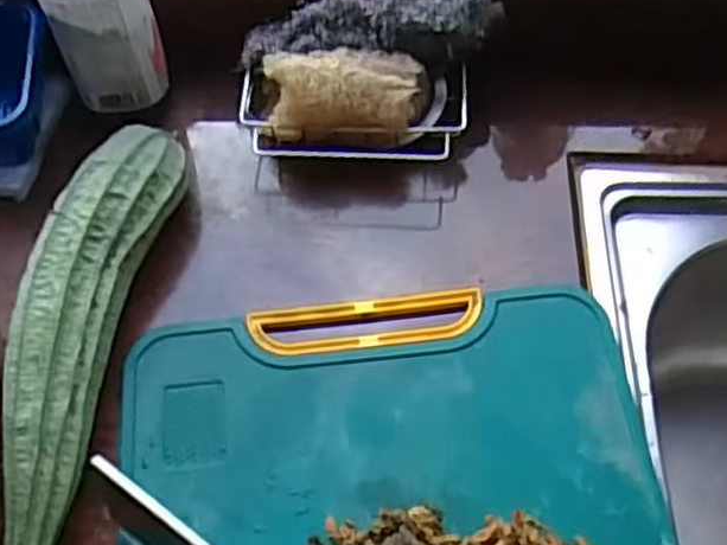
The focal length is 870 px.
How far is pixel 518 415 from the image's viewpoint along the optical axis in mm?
498

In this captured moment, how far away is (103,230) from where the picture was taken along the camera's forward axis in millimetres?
519

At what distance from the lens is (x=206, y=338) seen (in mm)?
529

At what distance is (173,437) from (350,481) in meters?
0.106

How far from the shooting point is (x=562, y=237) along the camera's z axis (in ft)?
1.886

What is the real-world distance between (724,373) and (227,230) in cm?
44.7

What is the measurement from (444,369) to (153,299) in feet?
0.631

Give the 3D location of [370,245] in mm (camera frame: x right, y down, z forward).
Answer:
(5, -18, 577)

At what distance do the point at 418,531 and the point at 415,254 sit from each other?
0.193 metres

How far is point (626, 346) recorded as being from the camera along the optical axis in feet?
1.816

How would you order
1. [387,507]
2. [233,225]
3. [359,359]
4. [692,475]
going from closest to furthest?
[387,507]
[359,359]
[233,225]
[692,475]

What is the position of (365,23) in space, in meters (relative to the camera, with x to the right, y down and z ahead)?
(0.002, -0.165, 0.577)

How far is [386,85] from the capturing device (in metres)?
0.566

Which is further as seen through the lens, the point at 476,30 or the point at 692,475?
the point at 692,475

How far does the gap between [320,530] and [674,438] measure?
1.254ft

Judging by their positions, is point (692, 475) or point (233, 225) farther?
point (692, 475)

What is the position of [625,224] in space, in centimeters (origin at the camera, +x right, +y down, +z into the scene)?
(18.4, -3.4, 61.0)

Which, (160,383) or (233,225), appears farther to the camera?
(233,225)

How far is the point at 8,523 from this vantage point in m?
0.449

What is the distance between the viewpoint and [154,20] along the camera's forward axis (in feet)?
1.964

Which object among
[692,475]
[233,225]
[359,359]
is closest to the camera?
[359,359]

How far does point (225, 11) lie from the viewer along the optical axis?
0.622 meters

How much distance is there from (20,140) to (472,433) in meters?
0.386
